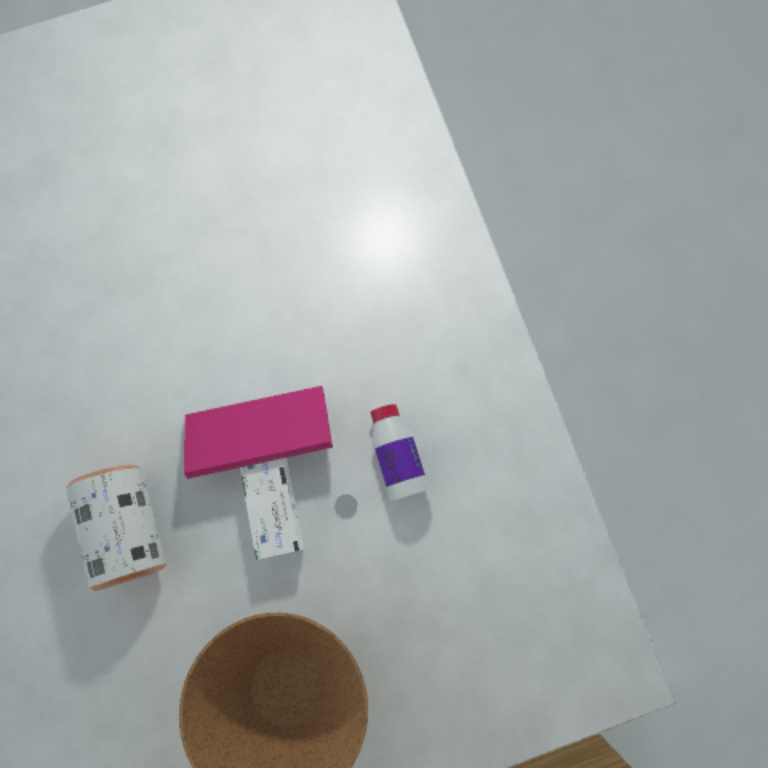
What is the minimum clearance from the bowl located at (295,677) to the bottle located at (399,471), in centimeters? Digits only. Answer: 14.3
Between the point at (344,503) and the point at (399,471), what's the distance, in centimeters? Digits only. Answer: 7.7
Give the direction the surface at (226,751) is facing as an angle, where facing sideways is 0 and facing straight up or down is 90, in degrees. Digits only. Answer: 26
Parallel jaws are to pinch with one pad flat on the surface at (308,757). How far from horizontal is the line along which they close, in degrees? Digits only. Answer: 28
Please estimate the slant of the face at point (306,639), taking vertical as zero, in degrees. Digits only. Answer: 29
